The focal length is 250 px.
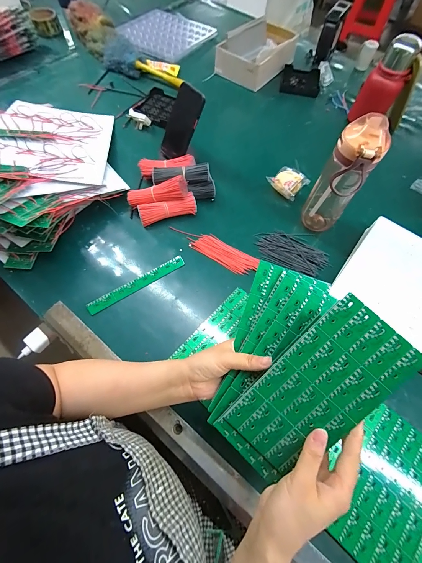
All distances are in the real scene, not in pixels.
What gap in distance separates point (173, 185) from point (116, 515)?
49.0 cm

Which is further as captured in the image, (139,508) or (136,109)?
(136,109)

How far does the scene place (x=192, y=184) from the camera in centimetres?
54.3

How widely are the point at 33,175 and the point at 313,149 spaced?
0.653 meters

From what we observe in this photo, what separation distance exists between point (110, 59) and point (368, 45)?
0.777 metres

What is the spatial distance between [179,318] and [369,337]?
11.31 inches

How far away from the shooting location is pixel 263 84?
30.15 inches

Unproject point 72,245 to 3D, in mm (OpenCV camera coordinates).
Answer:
(-279, -71, 510)

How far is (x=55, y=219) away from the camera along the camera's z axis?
1.530 ft

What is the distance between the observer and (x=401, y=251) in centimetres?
48.9

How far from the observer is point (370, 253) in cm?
49.6

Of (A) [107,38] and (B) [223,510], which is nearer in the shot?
(B) [223,510]

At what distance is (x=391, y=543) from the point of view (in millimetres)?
318

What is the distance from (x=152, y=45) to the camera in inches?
33.05

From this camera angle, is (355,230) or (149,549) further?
(355,230)

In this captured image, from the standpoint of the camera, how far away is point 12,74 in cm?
73.4

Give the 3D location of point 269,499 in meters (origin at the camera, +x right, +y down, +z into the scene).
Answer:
(0.058, 0.217, 0.249)

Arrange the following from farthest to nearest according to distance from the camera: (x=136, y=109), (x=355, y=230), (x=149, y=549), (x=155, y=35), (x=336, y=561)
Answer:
(x=155, y=35) > (x=136, y=109) > (x=355, y=230) > (x=336, y=561) > (x=149, y=549)

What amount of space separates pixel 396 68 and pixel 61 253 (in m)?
0.844

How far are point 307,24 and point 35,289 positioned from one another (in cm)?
262.3

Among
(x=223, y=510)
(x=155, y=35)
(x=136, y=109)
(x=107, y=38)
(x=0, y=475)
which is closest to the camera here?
(x=0, y=475)

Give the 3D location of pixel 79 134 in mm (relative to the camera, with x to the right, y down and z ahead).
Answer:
(-309, -342, 598)

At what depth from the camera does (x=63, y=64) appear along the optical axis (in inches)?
30.83
